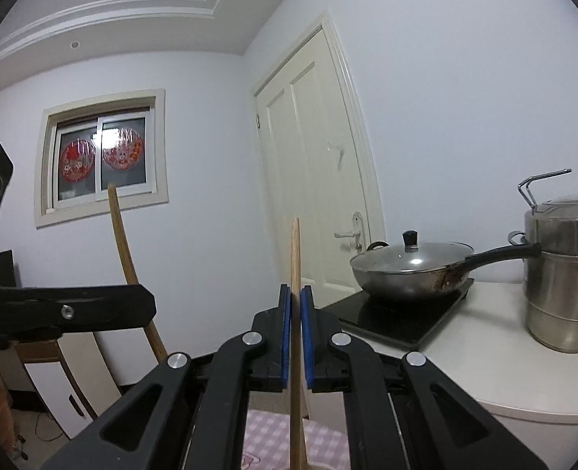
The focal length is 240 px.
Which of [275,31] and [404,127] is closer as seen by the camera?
[404,127]

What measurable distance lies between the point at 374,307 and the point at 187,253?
1.288 meters

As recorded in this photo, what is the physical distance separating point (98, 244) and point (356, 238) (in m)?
1.516

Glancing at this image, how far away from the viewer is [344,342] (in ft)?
0.252

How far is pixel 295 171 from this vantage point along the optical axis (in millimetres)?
1356

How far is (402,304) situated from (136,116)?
6.341ft

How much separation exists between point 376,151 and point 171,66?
170.7 cm

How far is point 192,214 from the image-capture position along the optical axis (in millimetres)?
1504

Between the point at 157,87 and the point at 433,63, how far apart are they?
5.757 ft

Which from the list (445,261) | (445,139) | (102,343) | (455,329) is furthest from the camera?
(102,343)

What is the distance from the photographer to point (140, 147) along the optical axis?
1.393 m

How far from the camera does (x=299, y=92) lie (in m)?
1.187

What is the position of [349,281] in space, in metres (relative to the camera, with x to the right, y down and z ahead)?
(0.290, 0.224, 1.115)

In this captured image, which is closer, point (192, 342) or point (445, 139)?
point (445, 139)

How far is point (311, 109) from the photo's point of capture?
1130mm

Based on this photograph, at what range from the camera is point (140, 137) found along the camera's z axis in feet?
4.555

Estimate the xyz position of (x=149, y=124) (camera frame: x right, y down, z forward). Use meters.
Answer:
(-1.026, -0.803, 1.414)

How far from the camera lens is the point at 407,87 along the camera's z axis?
662 mm

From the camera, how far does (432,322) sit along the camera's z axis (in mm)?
388

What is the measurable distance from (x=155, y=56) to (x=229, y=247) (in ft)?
5.519

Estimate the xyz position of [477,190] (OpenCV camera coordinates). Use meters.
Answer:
(0.558, -0.130, 0.546)

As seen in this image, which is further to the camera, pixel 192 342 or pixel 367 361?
pixel 192 342

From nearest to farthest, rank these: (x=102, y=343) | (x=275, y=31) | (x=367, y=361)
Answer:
(x=367, y=361) → (x=102, y=343) → (x=275, y=31)
